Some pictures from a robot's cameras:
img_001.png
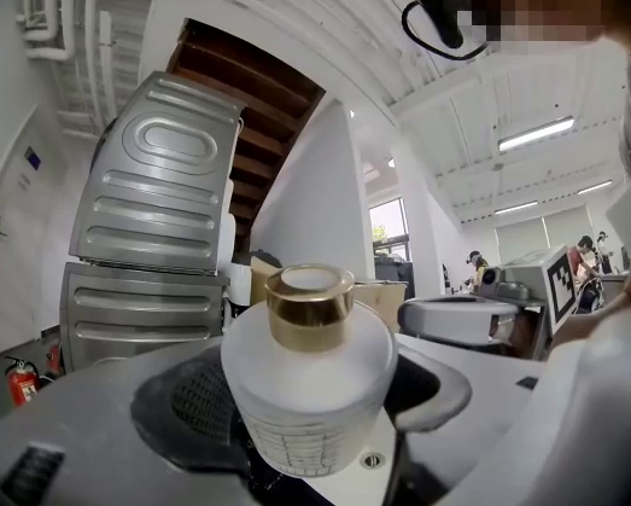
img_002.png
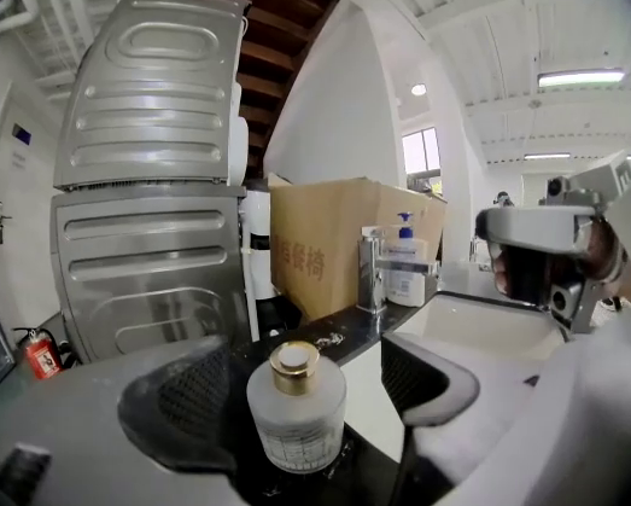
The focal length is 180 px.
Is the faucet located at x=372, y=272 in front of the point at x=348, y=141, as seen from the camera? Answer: yes
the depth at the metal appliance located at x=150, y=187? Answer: Seen from the camera, the metal appliance located at x=150, y=187 lies at a depth of 322 millimeters.
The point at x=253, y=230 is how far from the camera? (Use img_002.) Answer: The depth of the point at x=253, y=230 is 1150 millimeters.
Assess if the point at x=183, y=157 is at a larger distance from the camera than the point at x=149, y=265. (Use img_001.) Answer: yes
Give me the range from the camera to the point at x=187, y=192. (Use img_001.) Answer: The point at x=187, y=192 has a depth from the camera of 520 millimeters.
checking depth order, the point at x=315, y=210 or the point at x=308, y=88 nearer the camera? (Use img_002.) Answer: Out of the point at x=315, y=210 and the point at x=308, y=88, closest to the camera is the point at x=315, y=210.
